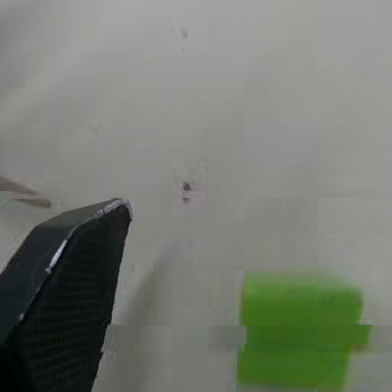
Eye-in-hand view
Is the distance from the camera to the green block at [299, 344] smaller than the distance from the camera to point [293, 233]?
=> Yes.
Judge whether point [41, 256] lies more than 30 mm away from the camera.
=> Yes.
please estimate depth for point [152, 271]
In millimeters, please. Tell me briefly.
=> Point [152, 271] has a depth from the camera of 123 mm.
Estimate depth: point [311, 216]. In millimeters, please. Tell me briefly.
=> The estimated depth of point [311, 216] from the camera is 131 mm.
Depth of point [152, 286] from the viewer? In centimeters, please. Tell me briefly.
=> The range from the camera to point [152, 286] is 11.9 cm.
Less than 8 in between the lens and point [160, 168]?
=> Yes.
